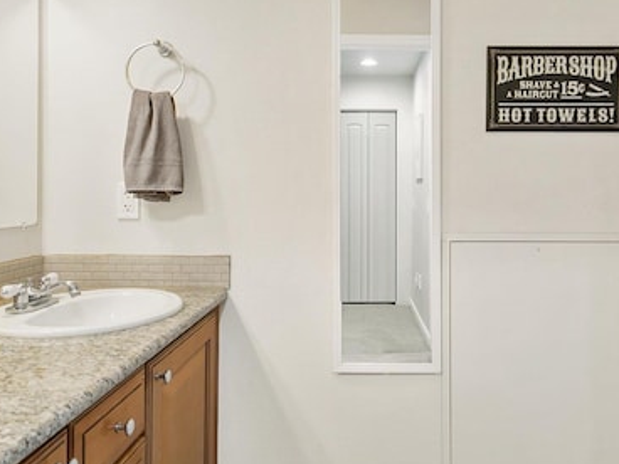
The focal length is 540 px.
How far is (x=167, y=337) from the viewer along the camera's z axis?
131cm

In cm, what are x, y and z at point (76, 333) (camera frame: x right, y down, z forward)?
(-51, 22, 126)

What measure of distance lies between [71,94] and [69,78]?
58 millimetres

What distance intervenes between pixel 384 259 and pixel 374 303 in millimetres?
156

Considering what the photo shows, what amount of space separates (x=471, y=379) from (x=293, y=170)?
0.93 meters

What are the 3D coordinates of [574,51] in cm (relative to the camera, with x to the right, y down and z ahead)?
(89, -61, 173)

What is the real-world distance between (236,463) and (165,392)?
2.13 ft

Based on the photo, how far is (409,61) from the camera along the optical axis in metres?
1.80

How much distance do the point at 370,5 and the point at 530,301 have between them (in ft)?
3.75

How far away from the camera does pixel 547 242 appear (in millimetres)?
1778

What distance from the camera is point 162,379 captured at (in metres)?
1.37

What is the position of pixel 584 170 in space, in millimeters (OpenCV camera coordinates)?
(930, -208, 1755)

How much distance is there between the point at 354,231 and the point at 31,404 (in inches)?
45.6

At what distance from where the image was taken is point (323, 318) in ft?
6.16

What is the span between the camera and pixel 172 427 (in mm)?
1458

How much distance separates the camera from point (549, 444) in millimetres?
1808

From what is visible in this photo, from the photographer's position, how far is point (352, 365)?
1859 millimetres

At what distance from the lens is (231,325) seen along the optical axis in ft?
6.25
